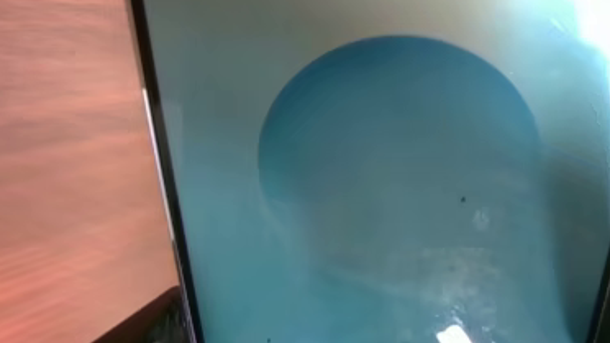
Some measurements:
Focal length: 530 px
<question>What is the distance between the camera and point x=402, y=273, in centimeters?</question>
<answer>8.2</answer>
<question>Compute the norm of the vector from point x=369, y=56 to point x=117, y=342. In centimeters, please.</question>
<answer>5.0</answer>
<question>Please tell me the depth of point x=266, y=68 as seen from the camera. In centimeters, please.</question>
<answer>7.1</answer>
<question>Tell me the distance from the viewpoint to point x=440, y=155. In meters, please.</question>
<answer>0.072</answer>
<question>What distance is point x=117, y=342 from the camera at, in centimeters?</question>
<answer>7.7</answer>
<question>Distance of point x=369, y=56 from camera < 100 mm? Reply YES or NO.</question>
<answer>YES</answer>
